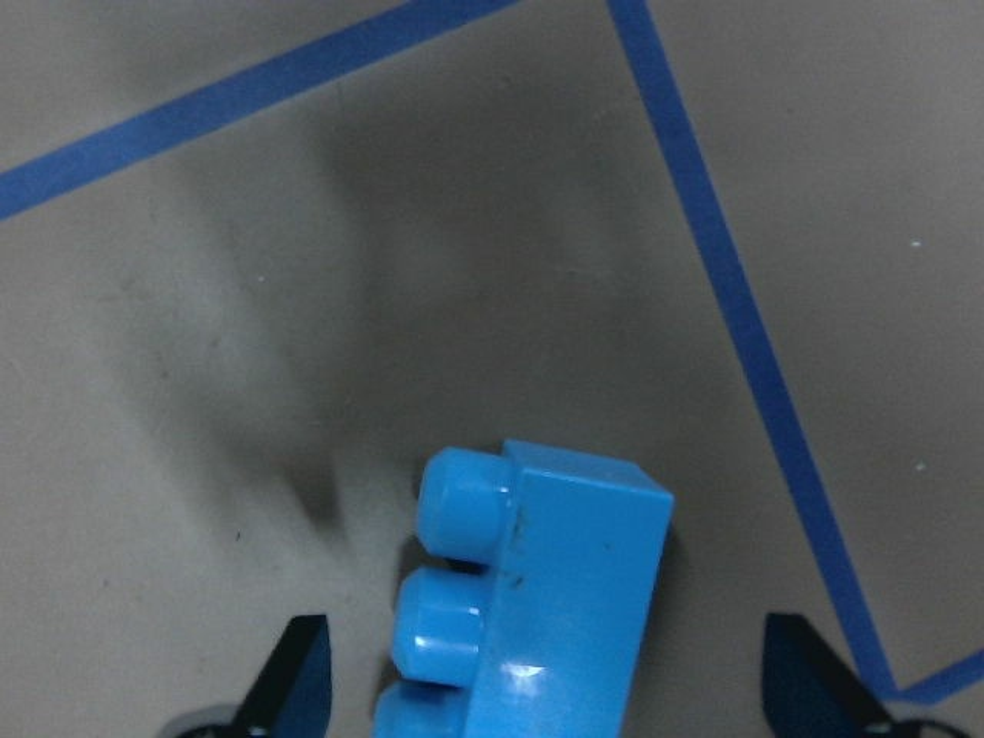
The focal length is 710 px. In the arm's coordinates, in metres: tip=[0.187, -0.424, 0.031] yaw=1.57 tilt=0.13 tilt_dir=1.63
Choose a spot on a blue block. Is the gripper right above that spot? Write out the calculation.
Blue block: pixel (517, 649)
Where the gripper would land: (545, 614)
Gap right in the picture ≈ -0.007 m
Gap up in the picture ≈ -0.009 m
Picture right, in the arm's axes = (cos(yaw), sin(yaw)) = (cos(1.57), sin(1.57)) = (0.001, 1.000)
Picture up, in the arm's axes = (-sin(yaw), cos(yaw)) = (-1.000, 0.001)
Move = gap right × picture right + gap up × picture up = -0.007 × (0.001, 1.000) + (-0.009) × (-1.000, 0.001) = (0.009, -0.007) m
Target = tip + move = (0.187, -0.424) + (0.009, -0.007) = (0.196, -0.431) m
Length of the move = √(0.009² + (-0.007)²) = 0.011 m
Lined up (within 0.02 m)? 0.011 < 0.02, so yes
